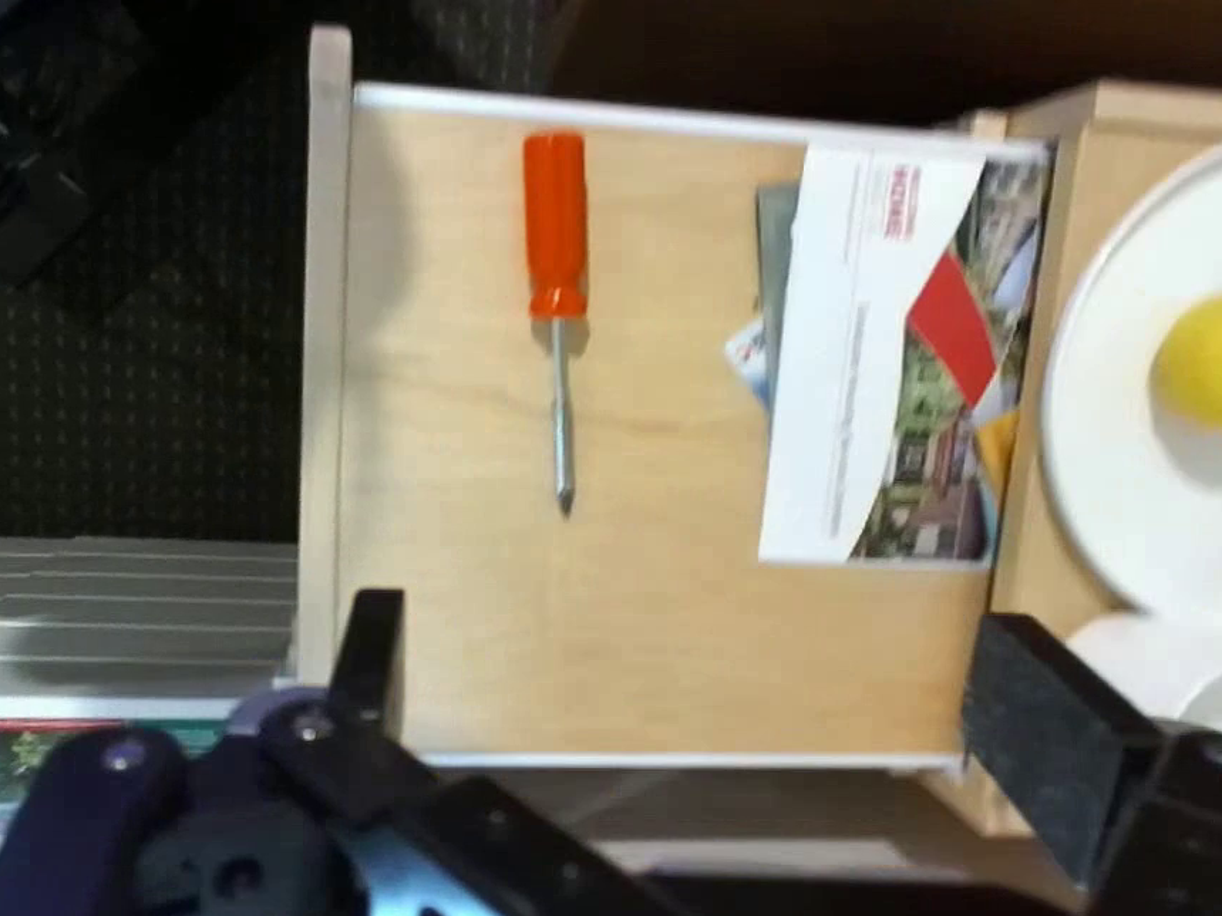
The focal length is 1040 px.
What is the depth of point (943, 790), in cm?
64.1
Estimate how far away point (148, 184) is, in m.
1.164
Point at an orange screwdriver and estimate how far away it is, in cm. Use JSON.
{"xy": [555, 147], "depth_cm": 50.0}
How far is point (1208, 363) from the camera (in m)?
0.529
